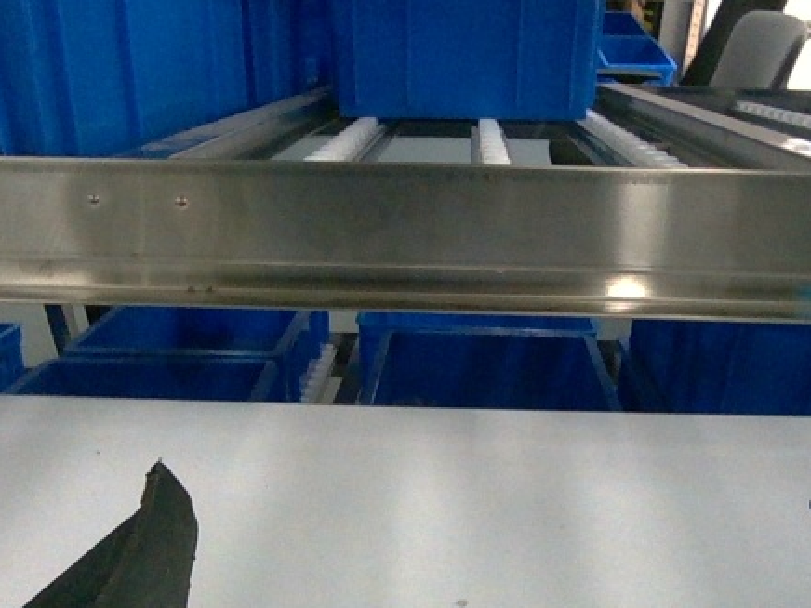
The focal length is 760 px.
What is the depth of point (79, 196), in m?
0.479
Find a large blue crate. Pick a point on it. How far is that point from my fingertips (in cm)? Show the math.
Where the fingertips would meet: pixel (507, 515), depth: about 10.0 cm
Large blue crate: pixel (532, 17), depth: about 87.7 cm
Forward = object depth - fingertip depth = 87.7 - 10.0 = 77.7 cm
Right of the fingertips: about 9.7 cm
Down from the fingertips: about -40.6 cm
Distance = sqrt(forward^2 + right^2 + down^2) = sqrt(77.7^2 + 9.7^2 + (-40.6)^2) = 88.2 cm
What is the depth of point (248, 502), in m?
0.474
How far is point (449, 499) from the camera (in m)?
0.480
